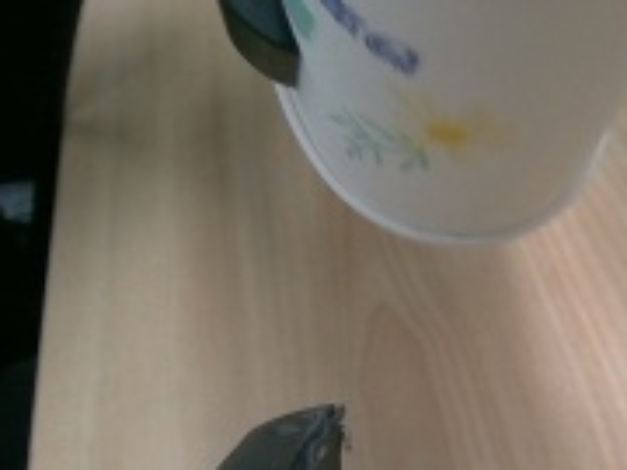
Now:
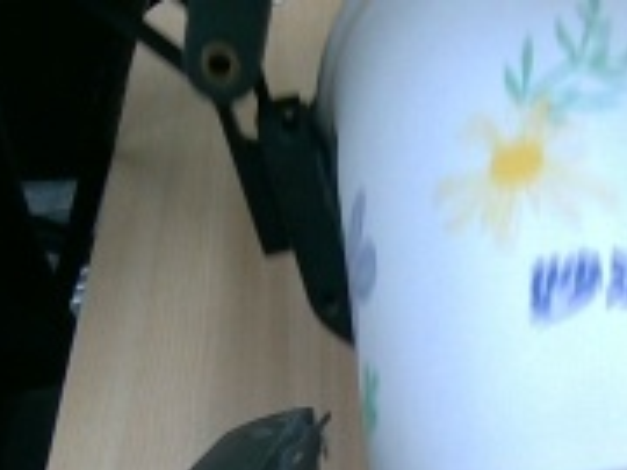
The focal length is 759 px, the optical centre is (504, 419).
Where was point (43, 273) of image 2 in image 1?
[15, 250]
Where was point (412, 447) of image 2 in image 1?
moved
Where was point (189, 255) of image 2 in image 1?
[145, 210]
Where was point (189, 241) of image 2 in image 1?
[144, 198]
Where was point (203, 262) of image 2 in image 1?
[158, 214]
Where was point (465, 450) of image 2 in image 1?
moved
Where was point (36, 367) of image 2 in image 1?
[18, 337]
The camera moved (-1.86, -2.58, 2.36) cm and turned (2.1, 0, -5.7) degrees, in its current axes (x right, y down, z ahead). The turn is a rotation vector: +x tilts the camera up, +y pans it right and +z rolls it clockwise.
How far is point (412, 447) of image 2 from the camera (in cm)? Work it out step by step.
Same point in image 1: it moved, so can't triangulate
Depth: about 8.3 cm
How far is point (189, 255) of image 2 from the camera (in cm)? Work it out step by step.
Same point in image 1: (145, 210)
Lens distortion: small
With the camera's turn undone = (145, 210) rotated by (-2.1, 0, 5.7) degrees = (170, 205)
Parallax in y = 205 - 255 = -50 px
Pixels from centre = 205 - 419 = -214 px
Depth = (focal length * move down - pixels from centre * move ahead) / parallax = (759 * (-2.58) - (-214) * 2.36) / (-50) = (-1958.22 - (-505.04)) / (-50) = -1453.18 / (-50) = 29.1 cm
